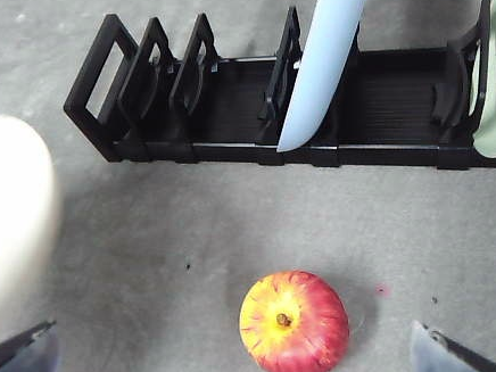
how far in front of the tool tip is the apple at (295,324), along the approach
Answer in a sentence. Looking down the gripper's axis, the fingertips are behind the apple at (295,324) by 6.5 in.
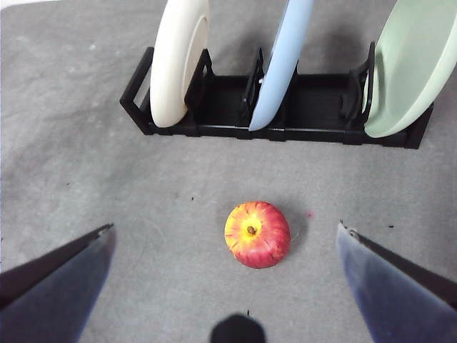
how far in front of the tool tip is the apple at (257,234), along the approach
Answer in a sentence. Looking down the gripper's axis, the fingertips are behind the apple at (257,234) by 6.9 in.
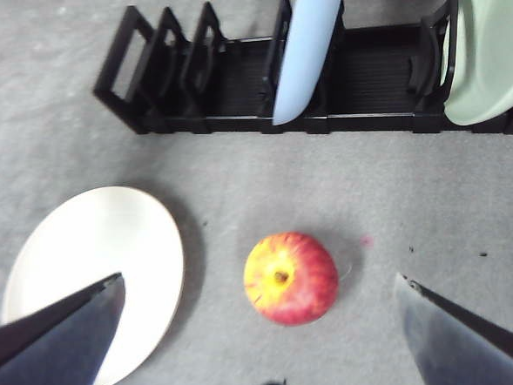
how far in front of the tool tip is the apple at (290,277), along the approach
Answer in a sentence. Looking down the gripper's axis, the fingertips are behind the apple at (290,277) by 5.4 in.
